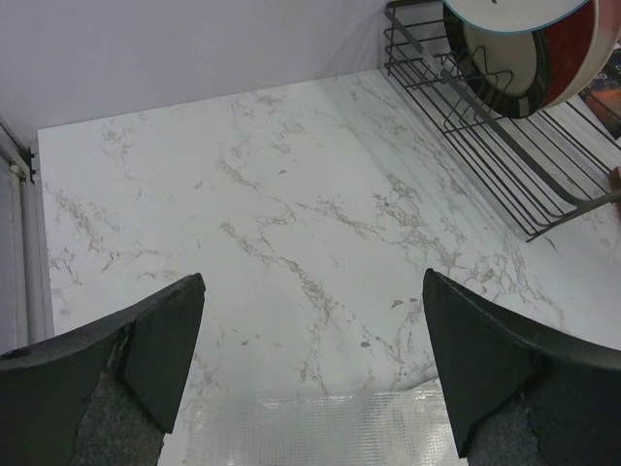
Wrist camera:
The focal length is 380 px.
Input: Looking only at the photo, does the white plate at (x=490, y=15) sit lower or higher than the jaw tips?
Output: The white plate at (x=490, y=15) is higher in the photo.
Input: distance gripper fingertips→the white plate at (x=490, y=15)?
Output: Something like 447 mm.
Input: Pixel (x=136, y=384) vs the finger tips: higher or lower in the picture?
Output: Pixel (x=136, y=384) is lower in the picture.
